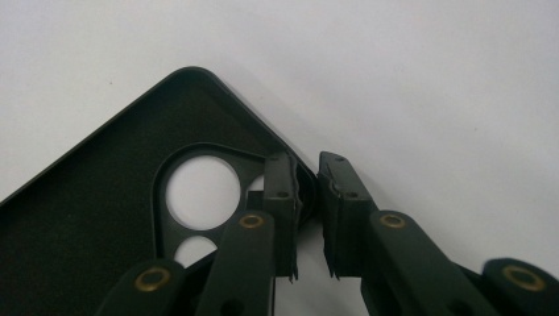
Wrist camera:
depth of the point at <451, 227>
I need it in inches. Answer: ~4.3 in
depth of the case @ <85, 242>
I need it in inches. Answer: ~3.5 in
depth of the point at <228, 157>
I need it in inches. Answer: ~3.8 in
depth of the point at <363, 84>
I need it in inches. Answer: ~5.0 in
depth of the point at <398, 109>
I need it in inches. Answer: ~4.9 in
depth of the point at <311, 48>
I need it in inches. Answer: ~5.2 in
